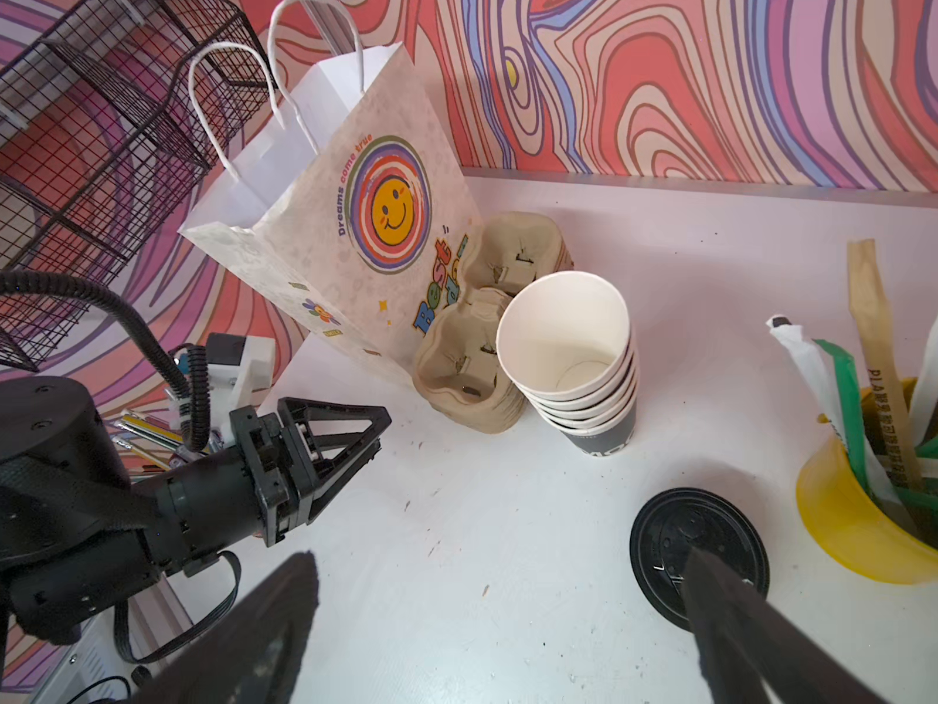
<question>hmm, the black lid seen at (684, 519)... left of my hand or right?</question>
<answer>Right.</answer>
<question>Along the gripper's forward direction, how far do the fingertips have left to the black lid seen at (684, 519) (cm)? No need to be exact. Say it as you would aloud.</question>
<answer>Sixteen centimetres.</answer>
